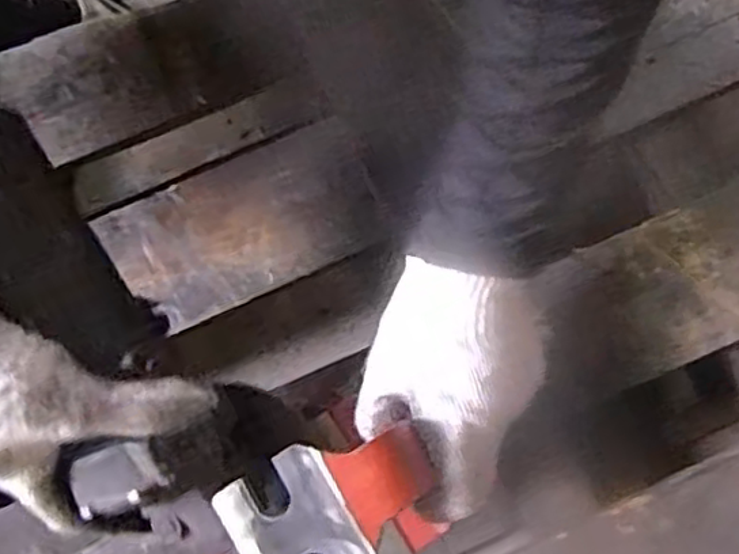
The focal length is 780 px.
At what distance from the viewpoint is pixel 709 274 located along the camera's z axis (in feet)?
1.614

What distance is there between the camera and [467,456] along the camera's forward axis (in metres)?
0.396

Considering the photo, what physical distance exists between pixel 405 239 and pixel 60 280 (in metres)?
0.174

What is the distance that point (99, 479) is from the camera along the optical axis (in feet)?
1.445

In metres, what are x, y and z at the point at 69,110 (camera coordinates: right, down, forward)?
(-0.200, -0.120, 0.608)

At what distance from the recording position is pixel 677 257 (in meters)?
0.501

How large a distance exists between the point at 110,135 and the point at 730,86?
0.445m

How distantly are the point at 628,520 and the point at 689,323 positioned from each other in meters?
0.133

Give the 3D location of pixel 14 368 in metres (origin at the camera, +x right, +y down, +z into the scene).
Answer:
(-0.149, 0.038, 0.399)

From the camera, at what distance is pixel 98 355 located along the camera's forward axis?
44.1 cm

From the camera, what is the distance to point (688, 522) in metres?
0.490

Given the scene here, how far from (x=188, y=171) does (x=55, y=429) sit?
9.18 inches

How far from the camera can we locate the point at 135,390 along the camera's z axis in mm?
423

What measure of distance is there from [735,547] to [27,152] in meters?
0.472

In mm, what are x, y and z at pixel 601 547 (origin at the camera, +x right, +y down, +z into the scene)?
(153, 176, 499)

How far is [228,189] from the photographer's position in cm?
58.6

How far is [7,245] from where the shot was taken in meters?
0.441
